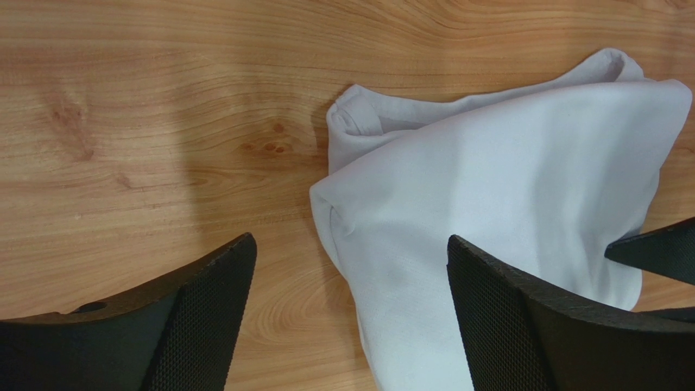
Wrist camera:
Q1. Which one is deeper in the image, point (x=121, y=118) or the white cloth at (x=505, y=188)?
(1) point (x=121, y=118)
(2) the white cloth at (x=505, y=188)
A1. (2) the white cloth at (x=505, y=188)

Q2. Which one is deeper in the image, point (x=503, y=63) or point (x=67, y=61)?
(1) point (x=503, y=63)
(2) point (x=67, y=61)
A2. (1) point (x=503, y=63)

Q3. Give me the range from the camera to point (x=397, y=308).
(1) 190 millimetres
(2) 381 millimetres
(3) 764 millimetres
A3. (1) 190 millimetres

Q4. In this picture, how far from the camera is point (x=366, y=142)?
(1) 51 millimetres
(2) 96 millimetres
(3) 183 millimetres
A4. (3) 183 millimetres

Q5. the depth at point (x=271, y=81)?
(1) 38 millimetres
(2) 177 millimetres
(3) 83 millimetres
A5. (2) 177 millimetres

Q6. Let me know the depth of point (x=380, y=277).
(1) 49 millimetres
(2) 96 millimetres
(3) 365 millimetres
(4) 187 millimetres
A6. (4) 187 millimetres

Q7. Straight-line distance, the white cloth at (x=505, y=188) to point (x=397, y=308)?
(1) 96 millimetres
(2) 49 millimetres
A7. (1) 96 millimetres

